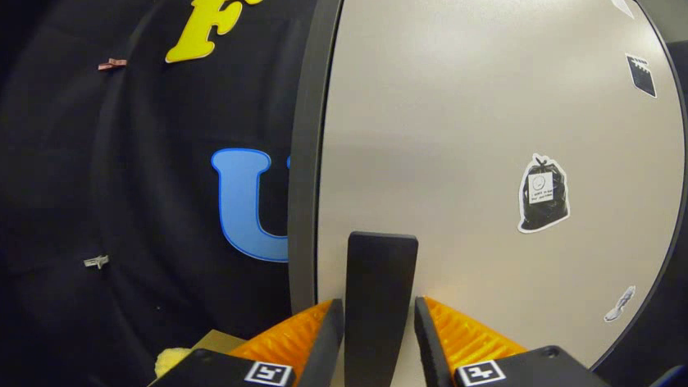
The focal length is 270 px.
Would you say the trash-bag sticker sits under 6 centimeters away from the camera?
no
